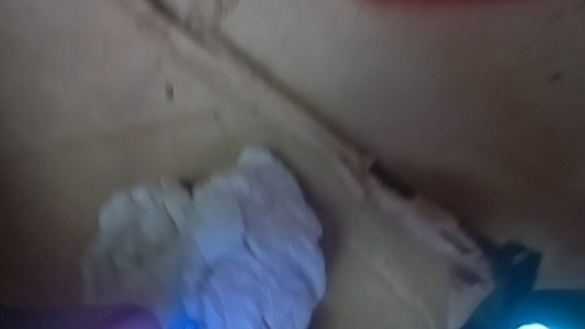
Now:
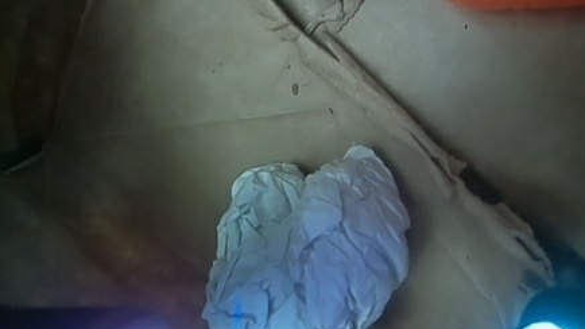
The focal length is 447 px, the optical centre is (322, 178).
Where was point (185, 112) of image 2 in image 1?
[32, 133]
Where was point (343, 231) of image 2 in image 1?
[248, 249]
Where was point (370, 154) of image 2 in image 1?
[267, 158]
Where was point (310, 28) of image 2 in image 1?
[183, 23]
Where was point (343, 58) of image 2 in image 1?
[225, 54]
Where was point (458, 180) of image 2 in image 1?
[370, 177]
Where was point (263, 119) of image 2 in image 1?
[134, 133]
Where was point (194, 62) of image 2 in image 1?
[40, 70]
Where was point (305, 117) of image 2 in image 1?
[186, 127]
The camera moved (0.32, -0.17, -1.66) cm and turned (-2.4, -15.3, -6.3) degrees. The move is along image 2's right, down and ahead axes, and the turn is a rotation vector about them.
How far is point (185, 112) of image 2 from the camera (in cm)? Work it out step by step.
Match in image 1: (32, 133)
Lens distortion: too large to triangulate
Estimated depth ≈ 14.1 cm
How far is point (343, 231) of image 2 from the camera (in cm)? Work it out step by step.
Match in image 1: (248, 249)
Lens distortion: small
Corrected for the turn = (248, 249) rotated by (2.4, 15.3, 6.3) degrees = (362, 227)
Shift in x = 362 − 343 = 19 px
Pixels from centre = 362 − 322 = 40 px
Depth = (focal length × move right − pixels from centre × move ahead) / shift = (447 × 0.32 − 40 × (-1.66)) / 19 = (143.04 − (-66.4)) / 19 = 209.44 / 19 = 11.0 cm
